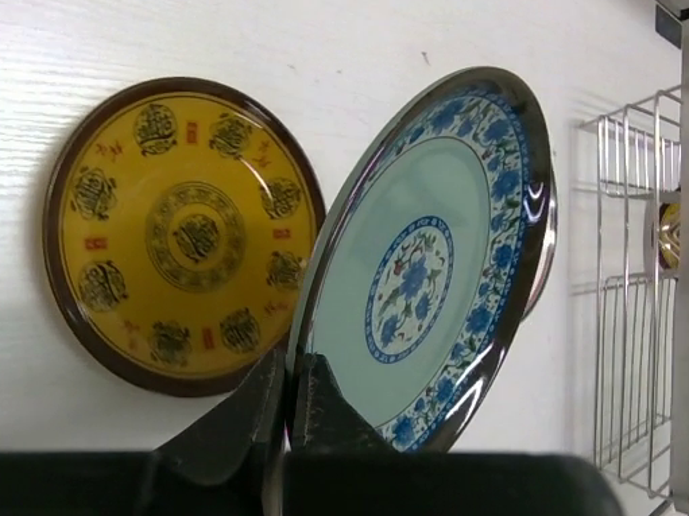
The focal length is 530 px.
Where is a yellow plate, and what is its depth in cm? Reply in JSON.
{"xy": [185, 212], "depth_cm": 25.8}
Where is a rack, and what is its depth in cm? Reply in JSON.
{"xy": [653, 368], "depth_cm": 71.5}
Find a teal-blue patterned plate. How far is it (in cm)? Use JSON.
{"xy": [422, 270], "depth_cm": 18.7}
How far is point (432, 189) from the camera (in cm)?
17.2
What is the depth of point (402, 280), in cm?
18.0
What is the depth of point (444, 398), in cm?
22.2
